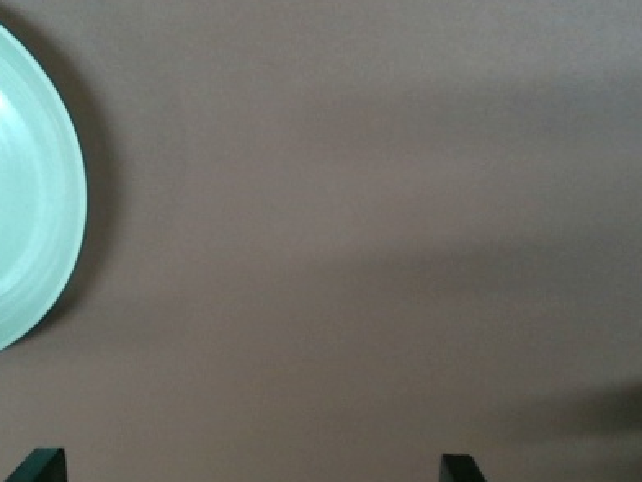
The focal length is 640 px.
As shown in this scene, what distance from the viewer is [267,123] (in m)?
0.335

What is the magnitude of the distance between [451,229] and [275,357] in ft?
0.409

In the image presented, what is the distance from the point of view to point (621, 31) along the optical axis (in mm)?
343

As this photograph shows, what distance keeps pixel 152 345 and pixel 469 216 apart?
0.637ft

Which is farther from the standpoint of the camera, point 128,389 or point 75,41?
point 128,389

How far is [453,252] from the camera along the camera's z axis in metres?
0.364

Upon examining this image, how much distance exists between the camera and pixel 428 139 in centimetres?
34.6

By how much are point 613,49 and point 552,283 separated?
133 mm

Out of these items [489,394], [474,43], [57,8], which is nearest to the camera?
[57,8]

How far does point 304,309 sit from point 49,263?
0.140 meters

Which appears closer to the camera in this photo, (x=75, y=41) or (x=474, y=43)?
(x=75, y=41)

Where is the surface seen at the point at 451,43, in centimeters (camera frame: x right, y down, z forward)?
(6.8, -10.3, 33.5)

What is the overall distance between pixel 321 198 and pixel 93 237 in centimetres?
12.6

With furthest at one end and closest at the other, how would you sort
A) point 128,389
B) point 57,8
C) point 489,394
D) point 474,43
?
point 489,394 > point 128,389 > point 474,43 > point 57,8

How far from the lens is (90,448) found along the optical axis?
0.371 meters

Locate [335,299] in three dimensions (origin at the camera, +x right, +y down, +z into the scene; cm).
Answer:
(0.8, 3.4, 36.3)

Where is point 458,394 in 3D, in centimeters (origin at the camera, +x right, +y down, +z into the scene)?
(8.3, 9.3, 38.7)

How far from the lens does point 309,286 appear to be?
36.0 cm

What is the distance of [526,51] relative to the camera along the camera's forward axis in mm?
340

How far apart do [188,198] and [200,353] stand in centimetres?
9.1

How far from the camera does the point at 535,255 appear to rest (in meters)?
0.370

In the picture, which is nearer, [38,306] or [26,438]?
[38,306]

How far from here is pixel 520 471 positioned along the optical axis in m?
0.406
